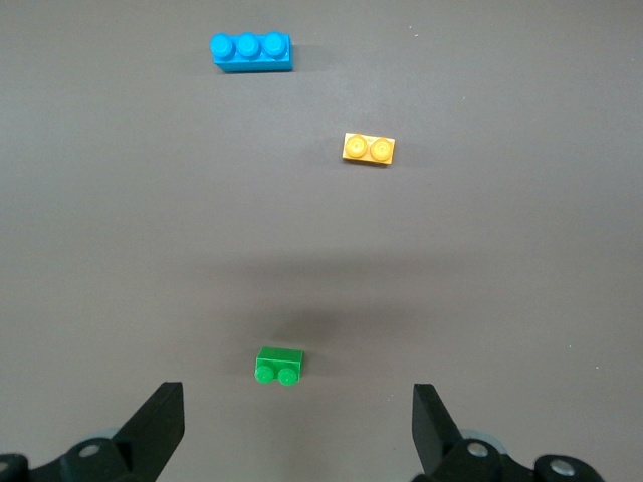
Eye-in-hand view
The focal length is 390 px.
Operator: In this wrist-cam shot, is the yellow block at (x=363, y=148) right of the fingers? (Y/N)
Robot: Y.
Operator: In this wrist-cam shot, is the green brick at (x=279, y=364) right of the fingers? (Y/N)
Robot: N.
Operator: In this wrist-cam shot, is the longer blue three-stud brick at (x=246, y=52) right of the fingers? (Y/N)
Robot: N.
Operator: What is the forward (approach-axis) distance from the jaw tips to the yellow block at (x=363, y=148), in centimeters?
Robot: 32.4 cm from the fingertips.
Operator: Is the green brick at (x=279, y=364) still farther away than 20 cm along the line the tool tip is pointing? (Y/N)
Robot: Y.
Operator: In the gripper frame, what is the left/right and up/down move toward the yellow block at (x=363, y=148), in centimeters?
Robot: It's 5.7 cm right and 15.3 cm up in the gripper's frame.
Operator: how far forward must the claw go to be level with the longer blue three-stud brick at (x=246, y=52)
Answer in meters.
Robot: Close to 0.322 m.
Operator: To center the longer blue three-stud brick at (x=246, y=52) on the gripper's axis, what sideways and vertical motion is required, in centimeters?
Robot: It's 8.3 cm left and 26.5 cm up.
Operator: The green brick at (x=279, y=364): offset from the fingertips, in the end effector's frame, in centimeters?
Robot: The hand-frame displacement from the fingertips to the green brick at (x=279, y=364) is 5.3 cm left, 13.8 cm down and 37.1 cm forward.
